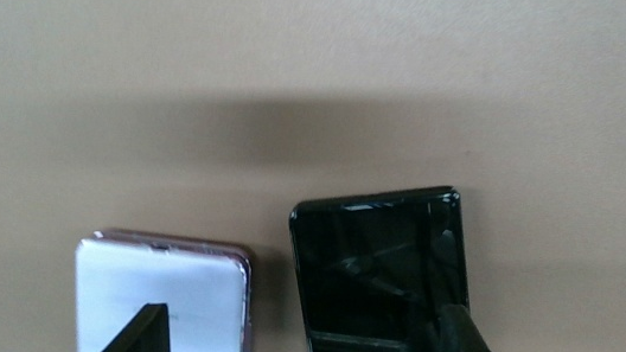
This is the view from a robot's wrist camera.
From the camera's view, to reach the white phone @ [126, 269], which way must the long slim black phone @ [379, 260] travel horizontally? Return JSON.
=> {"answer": "left"}
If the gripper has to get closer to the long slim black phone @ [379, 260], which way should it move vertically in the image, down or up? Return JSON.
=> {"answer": "up"}
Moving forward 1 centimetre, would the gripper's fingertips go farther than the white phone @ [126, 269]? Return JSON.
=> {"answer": false}
